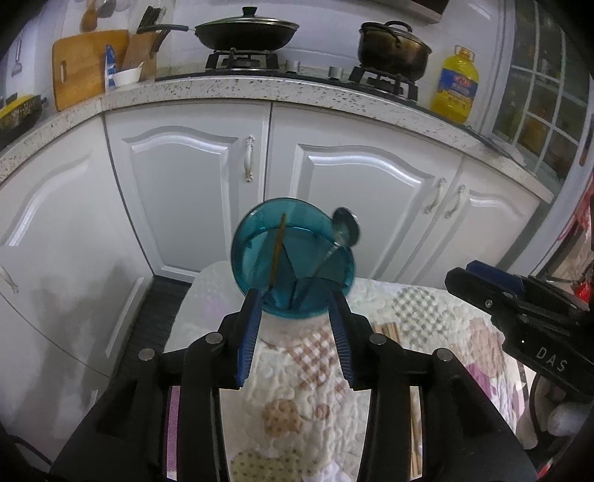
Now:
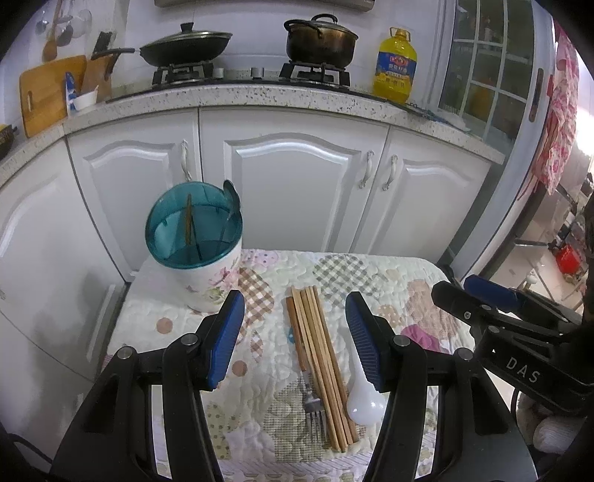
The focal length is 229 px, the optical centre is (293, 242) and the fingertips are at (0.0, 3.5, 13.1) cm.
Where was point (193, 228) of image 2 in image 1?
[282, 253]
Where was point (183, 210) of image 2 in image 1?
[272, 230]
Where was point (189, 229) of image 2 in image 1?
[277, 254]
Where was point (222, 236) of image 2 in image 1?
[320, 269]
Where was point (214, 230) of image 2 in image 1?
[309, 259]
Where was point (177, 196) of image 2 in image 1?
[268, 214]
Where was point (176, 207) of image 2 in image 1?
[265, 226]
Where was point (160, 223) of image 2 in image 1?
[246, 244]
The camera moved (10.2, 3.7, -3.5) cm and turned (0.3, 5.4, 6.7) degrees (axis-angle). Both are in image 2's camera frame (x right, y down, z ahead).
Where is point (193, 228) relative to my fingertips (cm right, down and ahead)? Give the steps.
Same point in image 1: (282, 253)
Lens distortion: too large to triangulate
Estimated depth ~ 29.4 cm
Right of the camera ~ -13.8 cm
Down from the camera ~ -1.9 cm
Offset = (right, down, depth) - fingertips = (-13.8, -1.9, 29.4) - (0.0, 3.5, 13.1) = (-13.8, -5.4, 16.3) cm
Would closing now pinch that exact spot? no
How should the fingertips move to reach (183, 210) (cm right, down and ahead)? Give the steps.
Same point in image 1: (272, 230)
Lens distortion: too large to triangulate
Estimated depth ~ 28.5 cm
Right of the camera ~ -15.1 cm
Down from the camera ~ -4.4 cm
Offset = (right, down, depth) - fingertips = (-15.1, -4.4, 28.5) - (0.0, 3.5, 13.1) = (-15.1, -7.9, 15.4) cm
Would closing now pinch that exact spot? no
